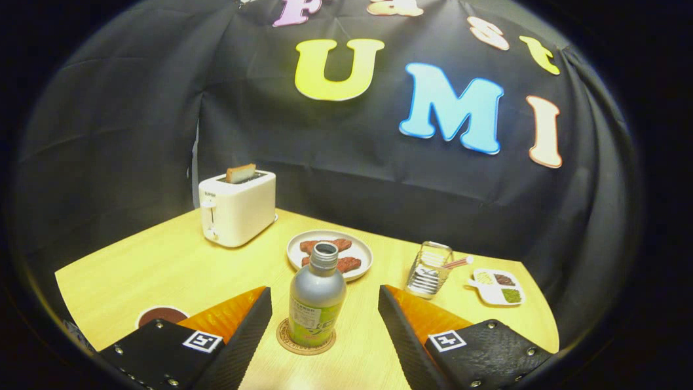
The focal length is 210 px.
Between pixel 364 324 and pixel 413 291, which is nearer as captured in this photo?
pixel 364 324

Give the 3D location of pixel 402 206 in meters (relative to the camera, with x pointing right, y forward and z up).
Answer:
(0.165, 0.615, -0.038)

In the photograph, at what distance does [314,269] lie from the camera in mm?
179

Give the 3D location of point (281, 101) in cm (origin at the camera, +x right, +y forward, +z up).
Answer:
(-21.3, 65.3, 37.2)

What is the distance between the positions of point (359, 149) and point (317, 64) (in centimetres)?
37.1

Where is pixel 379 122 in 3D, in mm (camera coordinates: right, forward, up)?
(98, 580, 239)

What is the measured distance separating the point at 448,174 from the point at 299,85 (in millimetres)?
562

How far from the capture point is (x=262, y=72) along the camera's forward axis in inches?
25.24

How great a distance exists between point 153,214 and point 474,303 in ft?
3.816

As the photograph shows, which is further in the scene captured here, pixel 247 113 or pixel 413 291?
pixel 247 113

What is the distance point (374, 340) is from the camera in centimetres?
24.0

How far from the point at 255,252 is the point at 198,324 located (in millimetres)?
386

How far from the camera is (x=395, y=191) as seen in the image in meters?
0.613

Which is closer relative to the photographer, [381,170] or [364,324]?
[364,324]

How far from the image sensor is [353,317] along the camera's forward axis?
0.283 meters

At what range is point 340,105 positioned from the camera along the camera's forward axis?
0.603 meters

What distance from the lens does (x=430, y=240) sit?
0.605 m

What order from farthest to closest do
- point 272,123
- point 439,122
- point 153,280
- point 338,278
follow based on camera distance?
point 272,123 → point 439,122 → point 153,280 → point 338,278

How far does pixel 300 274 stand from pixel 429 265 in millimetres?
236

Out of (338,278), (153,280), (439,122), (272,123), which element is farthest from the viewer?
(272,123)

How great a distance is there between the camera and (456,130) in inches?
20.19

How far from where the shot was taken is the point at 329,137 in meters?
0.640

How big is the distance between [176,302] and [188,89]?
0.960 metres
